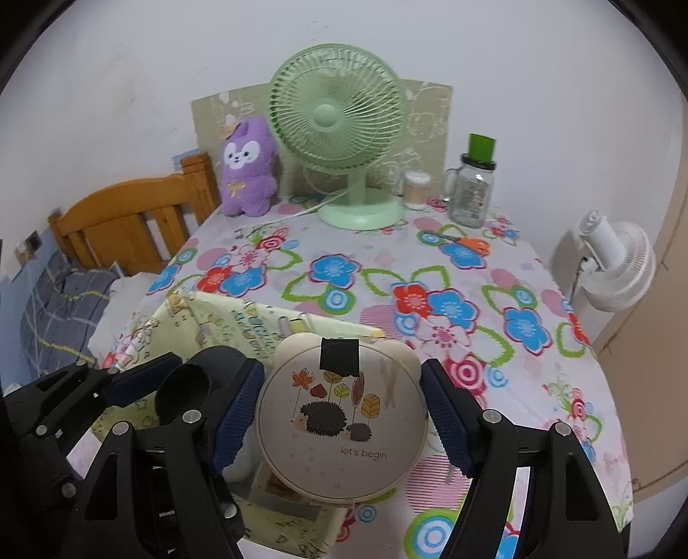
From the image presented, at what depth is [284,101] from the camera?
0.310 metres

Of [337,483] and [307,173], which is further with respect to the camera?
[307,173]

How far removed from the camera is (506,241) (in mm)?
447

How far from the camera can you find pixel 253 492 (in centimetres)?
14.3

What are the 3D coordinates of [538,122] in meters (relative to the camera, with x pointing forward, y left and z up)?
(0.400, -0.473, 0.415)

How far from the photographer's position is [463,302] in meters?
0.331

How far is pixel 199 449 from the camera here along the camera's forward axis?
0.062 m

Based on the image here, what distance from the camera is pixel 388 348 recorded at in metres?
0.120

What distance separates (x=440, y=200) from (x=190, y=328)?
0.577 metres

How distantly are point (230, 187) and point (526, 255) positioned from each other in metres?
0.613

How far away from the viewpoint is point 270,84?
0.299 m

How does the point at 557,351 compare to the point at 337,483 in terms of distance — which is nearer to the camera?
the point at 337,483

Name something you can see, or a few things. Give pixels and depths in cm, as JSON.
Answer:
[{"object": "jar", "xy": [472, 189], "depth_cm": 43.2}, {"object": "tablecloth", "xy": [430, 275], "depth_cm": 37.3}, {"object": "round cream case", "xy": [342, 423], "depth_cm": 9.9}]

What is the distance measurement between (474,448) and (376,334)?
0.118 m

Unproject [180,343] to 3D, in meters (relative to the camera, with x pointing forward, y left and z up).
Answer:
(0.221, 0.157, -0.047)

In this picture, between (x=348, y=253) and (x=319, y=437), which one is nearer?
(x=319, y=437)

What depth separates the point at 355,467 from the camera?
88 mm

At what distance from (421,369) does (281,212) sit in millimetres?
502
